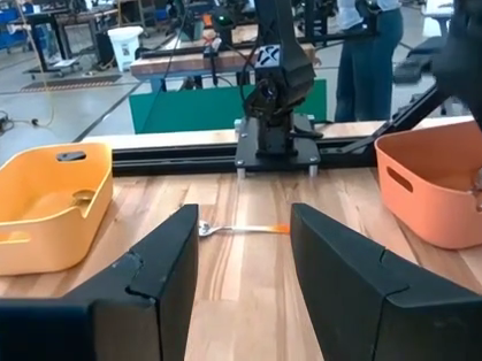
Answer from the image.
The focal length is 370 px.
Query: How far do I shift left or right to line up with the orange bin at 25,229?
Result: 0.201 meters to the left
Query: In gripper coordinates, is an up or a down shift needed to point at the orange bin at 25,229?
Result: down
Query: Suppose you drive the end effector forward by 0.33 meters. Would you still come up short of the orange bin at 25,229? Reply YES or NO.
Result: NO
